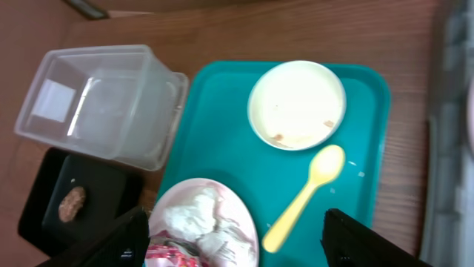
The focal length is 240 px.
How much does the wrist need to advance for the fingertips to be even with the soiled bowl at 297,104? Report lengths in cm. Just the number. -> 25.2
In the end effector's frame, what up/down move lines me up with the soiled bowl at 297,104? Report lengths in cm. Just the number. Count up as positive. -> -3.3
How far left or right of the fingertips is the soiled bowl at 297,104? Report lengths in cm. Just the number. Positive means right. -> 8.6
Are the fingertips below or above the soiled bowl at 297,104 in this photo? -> below
